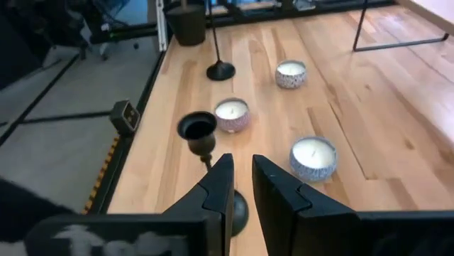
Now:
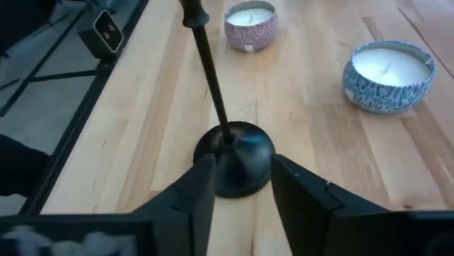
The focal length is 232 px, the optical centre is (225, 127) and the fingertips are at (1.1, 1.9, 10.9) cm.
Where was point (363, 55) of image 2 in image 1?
[300, 144]
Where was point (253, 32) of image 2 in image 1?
[233, 123]
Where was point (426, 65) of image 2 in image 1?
[334, 153]
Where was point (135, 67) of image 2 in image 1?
[149, 142]
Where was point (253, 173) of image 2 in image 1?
[234, 223]
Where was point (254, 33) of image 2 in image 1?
[234, 123]
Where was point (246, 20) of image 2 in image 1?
[229, 112]
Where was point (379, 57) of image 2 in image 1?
[309, 146]
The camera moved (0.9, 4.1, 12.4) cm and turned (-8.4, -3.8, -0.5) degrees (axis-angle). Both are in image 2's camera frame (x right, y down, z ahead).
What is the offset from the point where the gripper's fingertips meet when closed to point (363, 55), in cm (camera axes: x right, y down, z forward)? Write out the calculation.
Same point in image 1: (300, 144)
Lens distortion: small
Without the rotation = (300, 144) rotated by (8.4, 3.8, 0.5) degrees = (317, 111)
Shift in y = 111 − 55 = 56 px
Pixels from centre = 111 − 127 = -16 px
Depth = (focal length × move down − pixels from centre × move ahead) ÷ shift = (232 × 4.1 − (-16) × 12.4) ÷ 56 = (951.2 − (-198.4)) ÷ 56 = 1149.6 ÷ 56 = 20.5 cm
Right of the camera = (x − centre x) × depth ÷ focal length = (363 − 225) × 20.5 ÷ 232 = 12.2 cm
Down from the camera = (y − centre y) × depth ÷ focal length = (55 − 127) × 20.5 ÷ 232 = -6.4 cm
From the fingertips = (right, down, depth) − fingertips = (12.2, -6.4, 20.5) − (1.1, 1.9, 10.9) = (11.1, -8.3, 9.6) cm
Between the fingers? no
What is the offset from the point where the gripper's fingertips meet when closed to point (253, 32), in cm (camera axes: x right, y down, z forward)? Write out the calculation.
Same point in image 1: (233, 123)
Lens distortion: small
Without the rotation = (233, 123) rotated by (8.4, 3.8, 0.5) degrees = (249, 89)
Shift in y = 89 − 32 = 57 px
Pixels from centre = 89 − 127 = -38 px
Depth = (focal length × move down − pixels from centre × move ahead) ÷ shift = (232 × 4.1 − (-38) × 12.4) ÷ 57 = (951.2 − (-471.2)) ÷ 57 = 1422.4 ÷ 57 = 25.0 cm
Right of the camera = (x − centre x) × depth ÷ focal length = (253 − 225) × 25.0 ÷ 232 = 3.0 cm
Down from the camera = (y − centre y) × depth ÷ focal length = (32 − 127) × 25.0 ÷ 232 = -10.2 cm
From the fingertips = (right, down, depth) − fingertips = (3.0, -10.2, 25.0) − (1.1, 1.9, 10.9) = (1.9, -12.1, 14.1) cm
Between the fingers? no
